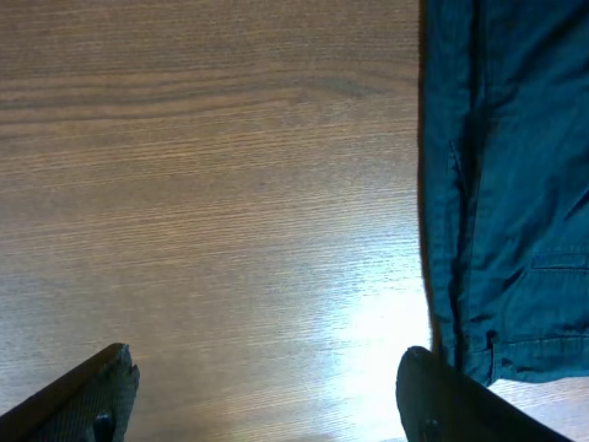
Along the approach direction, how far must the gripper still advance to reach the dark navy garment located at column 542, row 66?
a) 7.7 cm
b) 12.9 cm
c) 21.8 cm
c
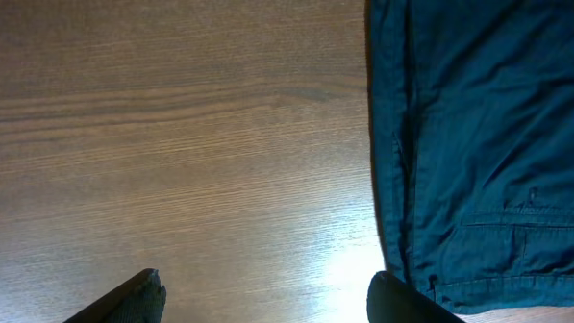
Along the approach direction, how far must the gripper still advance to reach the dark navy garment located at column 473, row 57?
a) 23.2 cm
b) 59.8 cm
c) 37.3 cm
a
